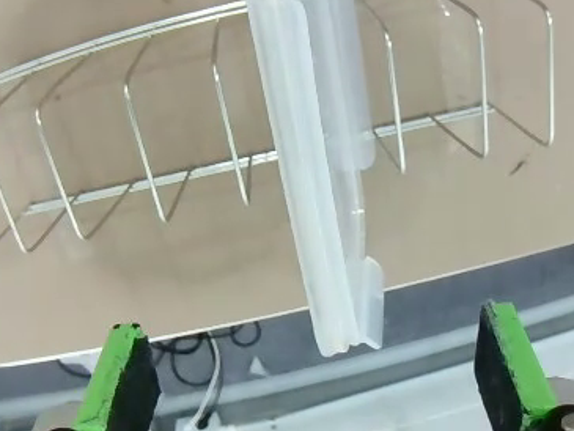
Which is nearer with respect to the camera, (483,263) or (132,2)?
(132,2)

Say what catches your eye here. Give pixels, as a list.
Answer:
- wire rack (140, 137)

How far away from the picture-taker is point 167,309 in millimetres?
389

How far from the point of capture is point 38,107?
322 mm

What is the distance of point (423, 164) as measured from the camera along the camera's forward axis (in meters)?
0.348

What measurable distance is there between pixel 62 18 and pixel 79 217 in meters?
0.127

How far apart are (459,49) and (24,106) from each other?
266 millimetres

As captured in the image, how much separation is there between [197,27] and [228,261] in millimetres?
151

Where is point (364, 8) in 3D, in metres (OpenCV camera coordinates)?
(0.042, -0.117, 0.307)

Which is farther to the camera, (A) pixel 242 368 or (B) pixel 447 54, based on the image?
(A) pixel 242 368

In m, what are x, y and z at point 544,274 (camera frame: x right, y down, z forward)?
(0.735, 0.173, 1.517)

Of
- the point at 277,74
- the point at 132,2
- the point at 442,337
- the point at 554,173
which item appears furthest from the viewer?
the point at 442,337

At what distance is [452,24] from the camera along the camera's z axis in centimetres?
31.1

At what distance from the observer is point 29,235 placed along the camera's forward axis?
1.183 ft

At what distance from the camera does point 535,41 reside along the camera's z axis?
315 millimetres

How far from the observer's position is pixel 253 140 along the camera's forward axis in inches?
13.31

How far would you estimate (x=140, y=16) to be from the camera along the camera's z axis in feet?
0.999

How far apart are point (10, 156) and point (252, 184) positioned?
0.158 meters
